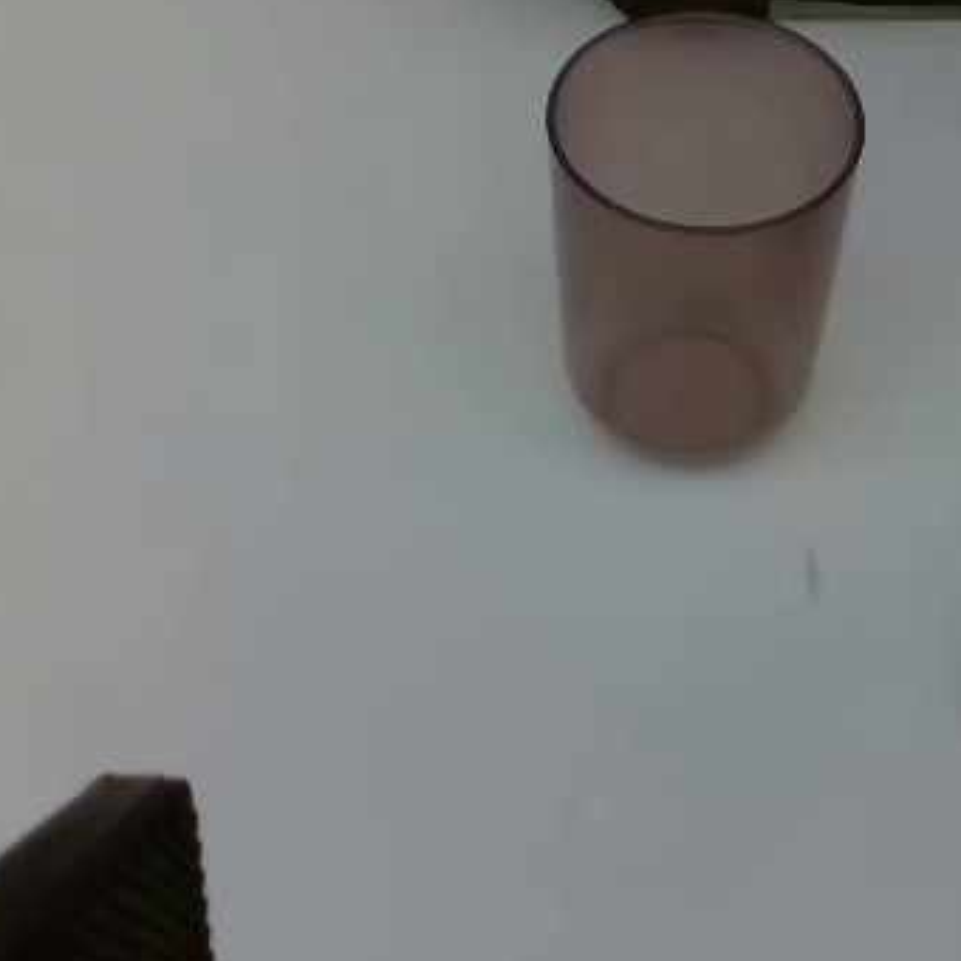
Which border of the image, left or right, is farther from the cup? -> left
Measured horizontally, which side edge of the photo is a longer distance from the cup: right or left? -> left
